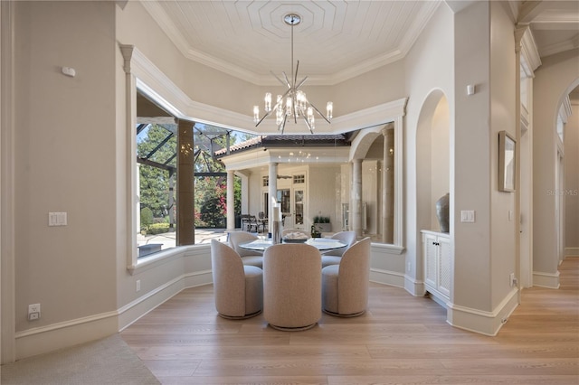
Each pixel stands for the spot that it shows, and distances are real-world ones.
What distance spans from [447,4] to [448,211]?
7.12 ft

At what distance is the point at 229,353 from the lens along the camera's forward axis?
99.6 inches

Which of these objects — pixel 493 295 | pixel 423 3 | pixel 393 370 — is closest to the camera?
pixel 393 370

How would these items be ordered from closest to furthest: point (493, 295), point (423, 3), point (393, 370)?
point (393, 370) → point (493, 295) → point (423, 3)

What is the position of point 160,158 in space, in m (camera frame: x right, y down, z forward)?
(-1.78, -0.47, 4.21)

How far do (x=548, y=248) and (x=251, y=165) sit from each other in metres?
5.00

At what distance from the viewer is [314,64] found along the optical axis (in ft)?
16.2

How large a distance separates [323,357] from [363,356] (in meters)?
0.32

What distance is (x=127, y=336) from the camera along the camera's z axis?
285cm

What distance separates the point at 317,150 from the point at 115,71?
373 centimetres

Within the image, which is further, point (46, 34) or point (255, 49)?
point (255, 49)

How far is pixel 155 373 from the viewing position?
7.34 ft

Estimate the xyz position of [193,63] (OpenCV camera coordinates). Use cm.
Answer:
(-144, -193, 456)

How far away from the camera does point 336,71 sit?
517cm

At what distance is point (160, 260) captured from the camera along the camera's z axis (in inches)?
150

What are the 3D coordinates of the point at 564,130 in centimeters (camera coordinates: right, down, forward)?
(640, -144, 709)

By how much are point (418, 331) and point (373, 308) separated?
690mm

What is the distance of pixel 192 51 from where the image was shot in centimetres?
445

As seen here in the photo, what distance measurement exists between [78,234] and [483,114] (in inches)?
154

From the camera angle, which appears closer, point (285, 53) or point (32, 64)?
point (32, 64)

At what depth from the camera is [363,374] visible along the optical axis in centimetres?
221

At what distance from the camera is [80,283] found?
9.04 ft

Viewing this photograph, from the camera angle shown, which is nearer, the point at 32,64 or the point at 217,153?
the point at 32,64
